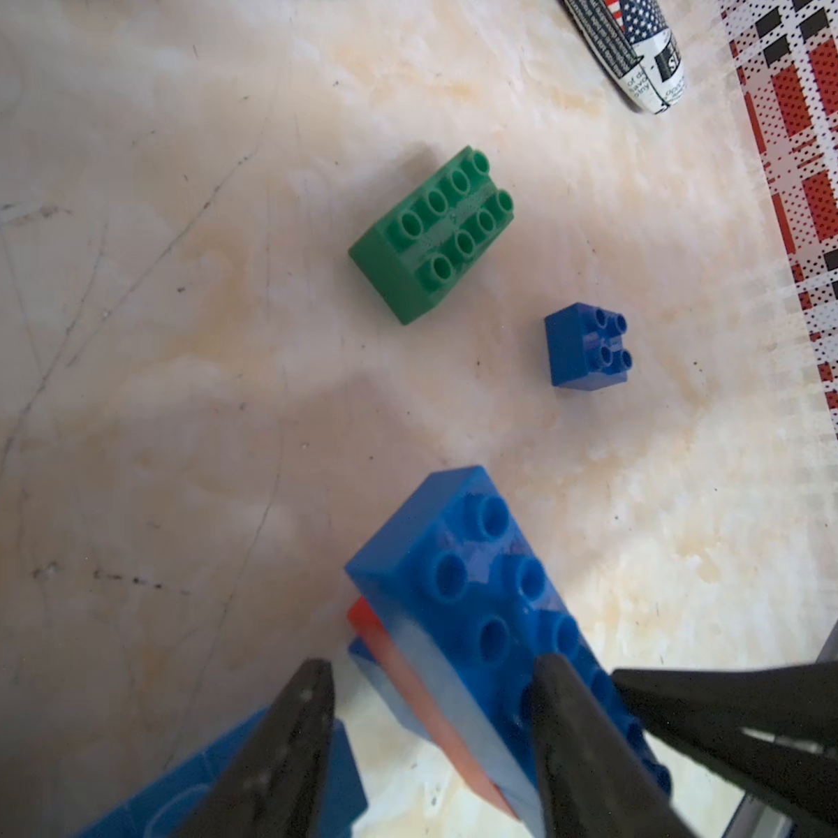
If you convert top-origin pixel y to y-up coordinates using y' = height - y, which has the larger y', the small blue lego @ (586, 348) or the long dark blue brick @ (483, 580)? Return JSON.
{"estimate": "the small blue lego"}
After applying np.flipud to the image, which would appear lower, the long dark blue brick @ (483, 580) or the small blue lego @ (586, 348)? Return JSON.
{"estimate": "the small blue lego"}
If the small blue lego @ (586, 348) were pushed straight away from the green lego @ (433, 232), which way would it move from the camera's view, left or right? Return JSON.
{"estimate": "right"}
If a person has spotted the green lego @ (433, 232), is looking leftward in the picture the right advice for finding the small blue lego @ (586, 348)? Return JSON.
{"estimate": "no"}
